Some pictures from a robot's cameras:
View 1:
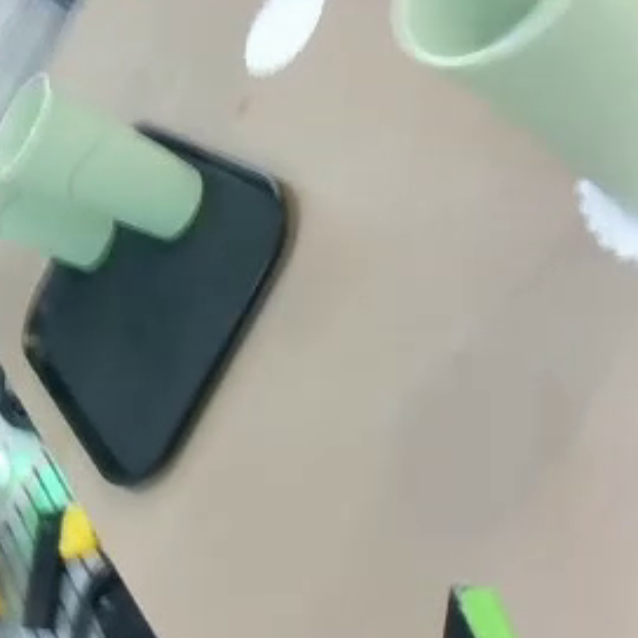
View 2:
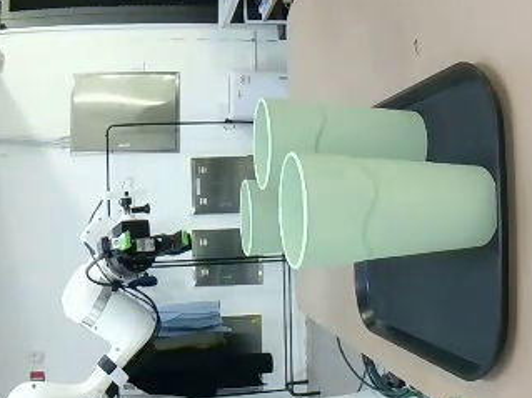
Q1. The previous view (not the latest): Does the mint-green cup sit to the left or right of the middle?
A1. Left

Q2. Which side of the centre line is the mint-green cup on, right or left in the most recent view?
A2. Right

